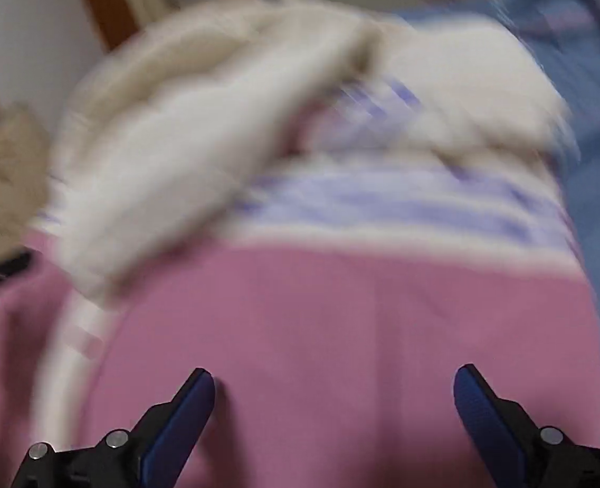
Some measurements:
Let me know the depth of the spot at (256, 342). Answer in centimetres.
13.8 centimetres
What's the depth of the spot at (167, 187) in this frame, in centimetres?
16.7 centimetres
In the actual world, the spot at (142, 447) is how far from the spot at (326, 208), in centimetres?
14.4 centimetres
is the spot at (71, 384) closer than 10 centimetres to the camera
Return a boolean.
false
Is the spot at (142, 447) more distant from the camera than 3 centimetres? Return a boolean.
true
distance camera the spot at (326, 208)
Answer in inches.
7.0 inches
